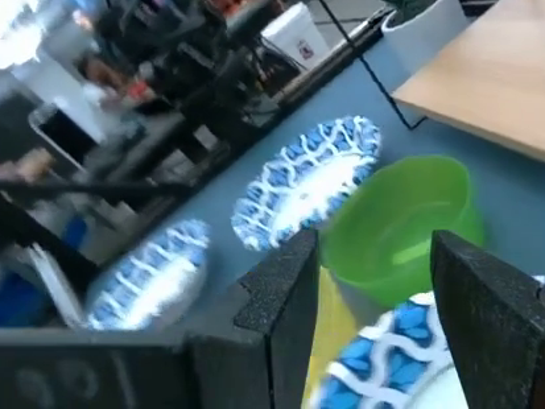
(1) How far does the patterned bowl at <314, 172> sit to either side of the jaws (m)? Number only. Positive means right.
Solution: -0.034
(2) What forward distance along the approach axis separates the fingertips from the patterned bowl at <314, 172> (m)? Number only.
Solution: 0.399
(3) Determine whether the green bowl at <412, 202> is within 0.5 m of the end-effector fingertips.
Solution: yes
